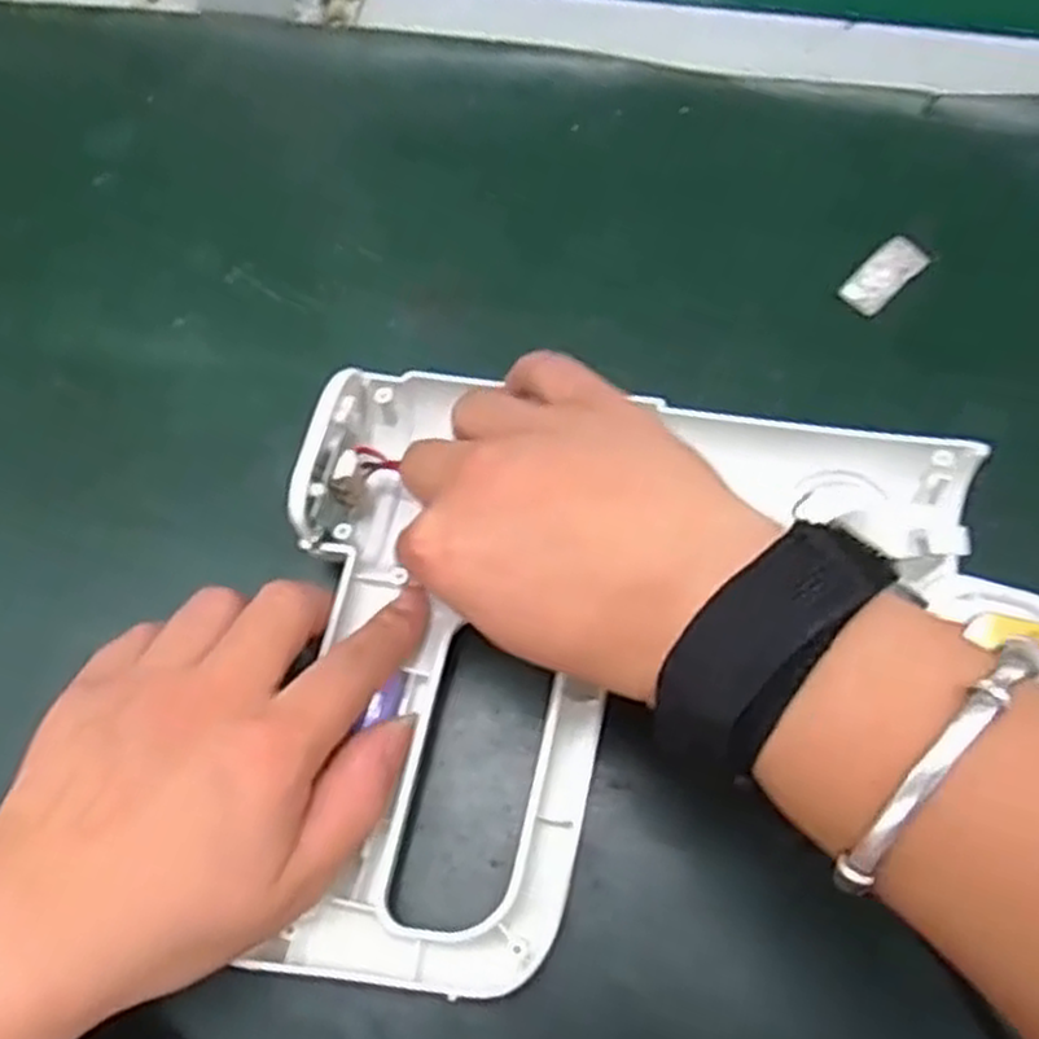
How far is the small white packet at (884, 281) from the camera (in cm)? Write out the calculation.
Opposite edges: (850, 307), (916, 244)
Physical size ≈ 3.4 cm
Size in the image = sqrt((916 - 850)^2 + (307 - 244)^2) = 91 px
Focal length ≈ 950 px
Depth = focal length * physical size / size in the image = 950 * 3.4 / 91 = 35.5 cm
